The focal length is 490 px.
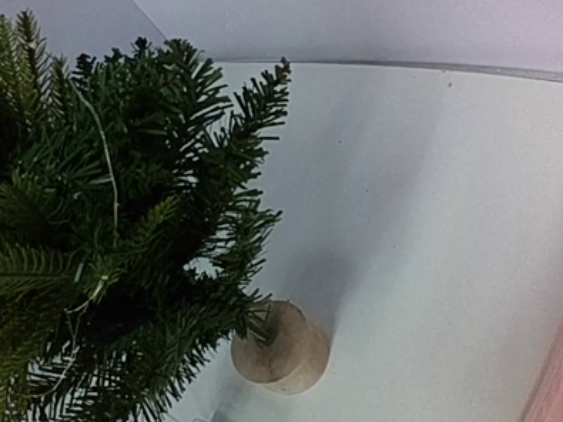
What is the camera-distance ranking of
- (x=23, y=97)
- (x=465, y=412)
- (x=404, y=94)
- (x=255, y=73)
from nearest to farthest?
(x=23, y=97) → (x=465, y=412) → (x=404, y=94) → (x=255, y=73)

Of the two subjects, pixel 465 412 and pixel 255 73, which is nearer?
pixel 465 412

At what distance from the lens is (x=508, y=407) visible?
0.33 m

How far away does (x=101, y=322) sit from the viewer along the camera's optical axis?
8.20 inches

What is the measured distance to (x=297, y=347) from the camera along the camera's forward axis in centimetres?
39.1

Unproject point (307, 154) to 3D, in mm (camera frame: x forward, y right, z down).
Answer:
(567, 30, -65)

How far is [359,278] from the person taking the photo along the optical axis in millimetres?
451

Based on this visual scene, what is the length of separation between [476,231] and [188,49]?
324mm

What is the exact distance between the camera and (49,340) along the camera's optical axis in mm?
184

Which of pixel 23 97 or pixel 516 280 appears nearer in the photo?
pixel 23 97

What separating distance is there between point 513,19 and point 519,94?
0.08m

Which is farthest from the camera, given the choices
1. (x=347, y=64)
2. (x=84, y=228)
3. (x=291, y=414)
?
(x=347, y=64)

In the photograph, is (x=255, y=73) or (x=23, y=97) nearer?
(x=23, y=97)

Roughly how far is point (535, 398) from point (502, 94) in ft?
1.00

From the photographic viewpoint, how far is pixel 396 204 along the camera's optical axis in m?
0.47

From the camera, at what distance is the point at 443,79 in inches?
20.75

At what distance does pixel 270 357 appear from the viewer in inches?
15.57

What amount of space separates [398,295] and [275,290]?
0.13 meters

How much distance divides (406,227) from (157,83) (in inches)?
12.87

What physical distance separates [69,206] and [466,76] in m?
0.47

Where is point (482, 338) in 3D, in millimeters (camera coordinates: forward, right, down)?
(370, 166, 102)

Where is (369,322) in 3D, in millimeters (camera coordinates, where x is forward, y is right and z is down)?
(425, 80, 98)

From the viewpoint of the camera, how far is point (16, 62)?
0.624ft
